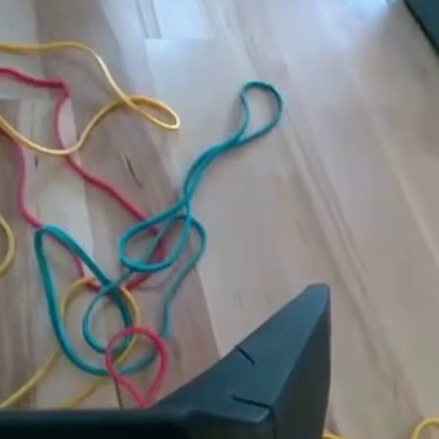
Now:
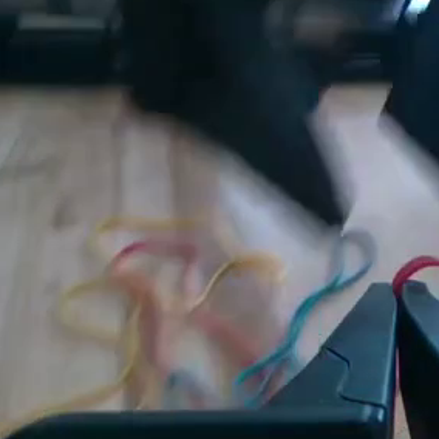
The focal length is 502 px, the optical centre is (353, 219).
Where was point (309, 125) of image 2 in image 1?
moved
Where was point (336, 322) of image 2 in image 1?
[236, 181]
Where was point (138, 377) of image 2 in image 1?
out of view
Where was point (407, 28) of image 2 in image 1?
moved
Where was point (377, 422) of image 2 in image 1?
on the gripper
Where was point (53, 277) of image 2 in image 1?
out of view
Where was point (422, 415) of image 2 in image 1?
on the gripper
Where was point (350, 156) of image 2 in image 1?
out of view
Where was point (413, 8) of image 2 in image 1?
out of view
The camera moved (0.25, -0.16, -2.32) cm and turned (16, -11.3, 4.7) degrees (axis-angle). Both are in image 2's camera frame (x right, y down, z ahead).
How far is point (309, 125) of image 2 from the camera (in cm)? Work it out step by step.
Same point in image 1: it moved, so can't triangulate
Depth: about 10.7 cm
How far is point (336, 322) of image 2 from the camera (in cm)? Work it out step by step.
Same point in image 1: (236, 181)
Lens distortion: small
With the camera's turn undone = (236, 181) rotated by (-16, 11.3, -4.7) degrees = (339, 328)
Parallax in y = 328 - 322 = 6 px, too small to triangulate
Depth: about 30.6 cm
